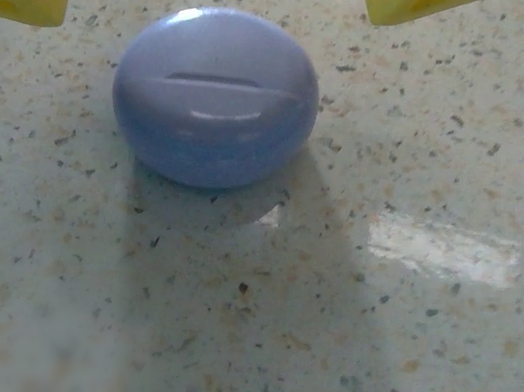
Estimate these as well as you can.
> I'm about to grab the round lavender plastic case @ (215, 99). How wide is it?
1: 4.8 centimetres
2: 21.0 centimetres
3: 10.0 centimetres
1
